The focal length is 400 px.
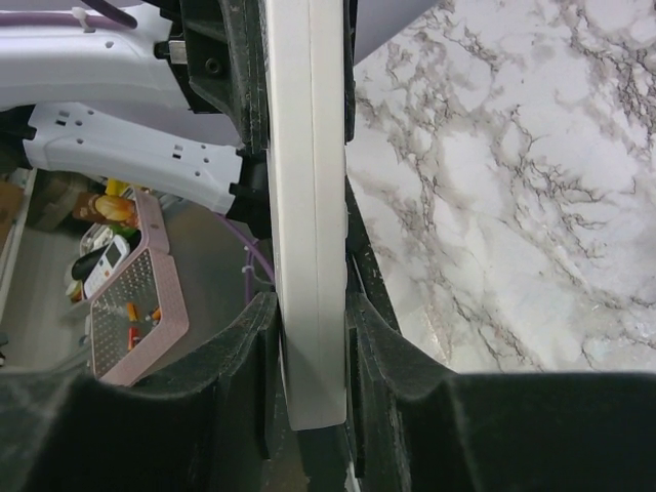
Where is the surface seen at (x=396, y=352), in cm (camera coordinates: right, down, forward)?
(1.4, 2.3, 8.8)

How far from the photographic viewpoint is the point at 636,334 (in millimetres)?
317

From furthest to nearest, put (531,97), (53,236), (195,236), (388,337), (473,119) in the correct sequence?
(53,236) → (195,236) → (473,119) → (531,97) → (388,337)

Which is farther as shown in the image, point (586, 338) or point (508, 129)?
point (508, 129)

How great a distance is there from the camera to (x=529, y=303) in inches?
14.53

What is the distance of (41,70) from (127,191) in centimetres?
55.6

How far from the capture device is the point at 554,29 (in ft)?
1.50

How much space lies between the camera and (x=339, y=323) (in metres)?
0.12

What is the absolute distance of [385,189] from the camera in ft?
1.68

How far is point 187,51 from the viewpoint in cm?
16.3

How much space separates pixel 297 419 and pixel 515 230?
0.34 meters

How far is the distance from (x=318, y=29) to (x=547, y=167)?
0.38 meters

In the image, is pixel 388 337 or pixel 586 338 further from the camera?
pixel 586 338

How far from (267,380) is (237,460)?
2.8cm

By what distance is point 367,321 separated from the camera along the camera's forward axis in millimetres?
107

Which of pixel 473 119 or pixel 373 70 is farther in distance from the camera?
pixel 373 70

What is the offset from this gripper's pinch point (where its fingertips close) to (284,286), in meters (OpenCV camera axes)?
(-0.008, -0.008, -0.029)

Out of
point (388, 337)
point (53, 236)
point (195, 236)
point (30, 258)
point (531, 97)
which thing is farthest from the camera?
point (53, 236)

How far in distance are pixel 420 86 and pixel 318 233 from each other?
493 mm

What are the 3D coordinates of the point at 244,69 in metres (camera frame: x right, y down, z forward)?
(-0.024, -0.050, 0.111)

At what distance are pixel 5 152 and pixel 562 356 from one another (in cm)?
52.1

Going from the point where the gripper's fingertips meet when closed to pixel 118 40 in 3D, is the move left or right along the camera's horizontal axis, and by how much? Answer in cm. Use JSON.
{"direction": "left", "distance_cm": 13.9}

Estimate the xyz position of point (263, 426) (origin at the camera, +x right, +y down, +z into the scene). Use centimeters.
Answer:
(-1.5, 3.9, 8.7)

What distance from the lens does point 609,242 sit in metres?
0.35

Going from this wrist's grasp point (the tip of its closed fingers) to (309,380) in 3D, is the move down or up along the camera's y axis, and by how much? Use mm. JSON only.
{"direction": "down", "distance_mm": 22}

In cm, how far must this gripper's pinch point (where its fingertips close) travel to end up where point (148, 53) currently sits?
22.5

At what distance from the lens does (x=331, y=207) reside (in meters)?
0.12
